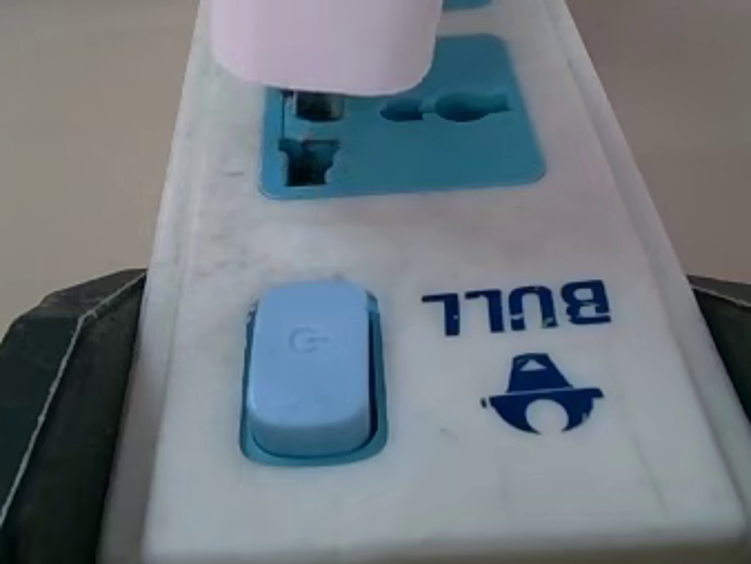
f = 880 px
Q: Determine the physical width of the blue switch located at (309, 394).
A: Probably around 11 millimeters.
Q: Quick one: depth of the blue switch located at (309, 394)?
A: 72 millimeters or so.
